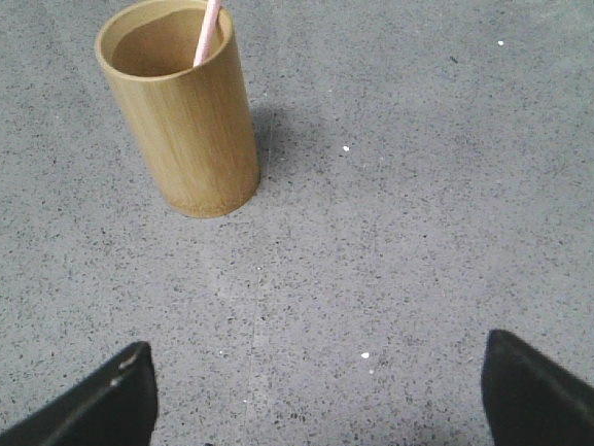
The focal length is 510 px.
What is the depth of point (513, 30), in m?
0.509
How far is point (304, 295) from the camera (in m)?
0.345
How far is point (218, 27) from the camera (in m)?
0.316
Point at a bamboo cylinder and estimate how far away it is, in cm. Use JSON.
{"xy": [187, 113], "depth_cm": 29.7}
